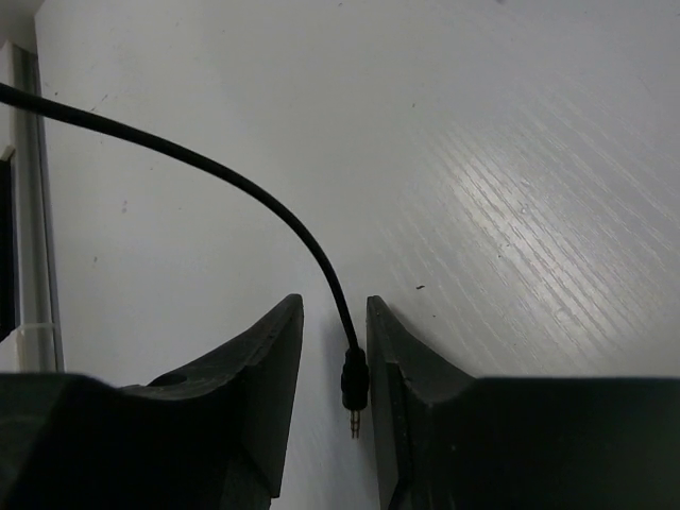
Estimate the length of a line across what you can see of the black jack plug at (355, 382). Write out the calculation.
Real size ~ 3.0 cm
Endpoints: (355, 349), (355, 437)
Size in the image = 437 - 349 = 88 px
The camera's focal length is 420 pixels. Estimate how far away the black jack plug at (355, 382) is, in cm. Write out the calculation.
Depth = focal length * real size / size in the image = 420 * 3.0 / 88 = 14.3 cm
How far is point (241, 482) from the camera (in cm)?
7.1
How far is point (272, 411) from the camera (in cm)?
9.1
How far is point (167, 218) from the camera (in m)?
0.237
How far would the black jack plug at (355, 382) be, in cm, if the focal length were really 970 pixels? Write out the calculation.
Depth = focal length * real size / size in the image = 970 * 3.0 / 88 = 33.1 cm
